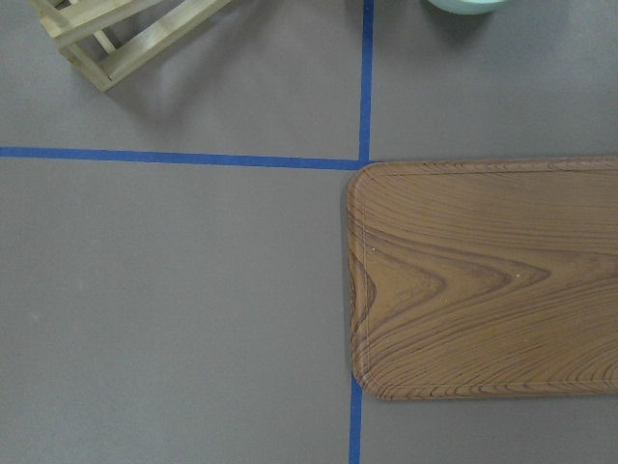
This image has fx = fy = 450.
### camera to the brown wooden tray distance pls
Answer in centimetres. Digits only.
41

